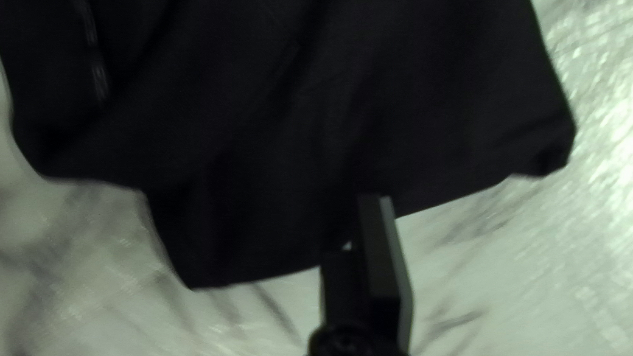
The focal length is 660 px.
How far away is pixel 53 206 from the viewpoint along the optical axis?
1.067 feet

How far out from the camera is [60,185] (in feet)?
1.07

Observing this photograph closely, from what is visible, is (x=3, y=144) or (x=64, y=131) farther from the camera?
(x=3, y=144)

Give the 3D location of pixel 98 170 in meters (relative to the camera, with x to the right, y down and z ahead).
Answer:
(-0.098, -0.003, 0.293)

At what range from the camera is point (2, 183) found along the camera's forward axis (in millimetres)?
326

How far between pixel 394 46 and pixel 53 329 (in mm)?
218

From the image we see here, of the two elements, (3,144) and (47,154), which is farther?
(3,144)

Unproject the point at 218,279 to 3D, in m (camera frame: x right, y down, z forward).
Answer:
(-0.047, 0.049, 0.314)

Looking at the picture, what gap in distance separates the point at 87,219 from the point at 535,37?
230 millimetres

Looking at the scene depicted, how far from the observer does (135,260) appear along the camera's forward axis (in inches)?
12.74

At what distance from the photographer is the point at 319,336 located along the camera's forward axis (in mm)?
103

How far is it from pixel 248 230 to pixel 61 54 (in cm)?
11.6

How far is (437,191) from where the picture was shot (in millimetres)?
311

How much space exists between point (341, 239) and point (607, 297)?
131 mm

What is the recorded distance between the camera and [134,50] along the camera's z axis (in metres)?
0.29

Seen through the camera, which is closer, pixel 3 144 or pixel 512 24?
pixel 512 24

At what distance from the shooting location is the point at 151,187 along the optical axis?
299 millimetres

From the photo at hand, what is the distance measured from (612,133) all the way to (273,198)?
162 millimetres

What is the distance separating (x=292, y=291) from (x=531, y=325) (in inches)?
4.61

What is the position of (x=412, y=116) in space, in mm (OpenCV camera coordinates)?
(44, -28, 308)

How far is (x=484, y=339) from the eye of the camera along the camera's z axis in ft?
1.04
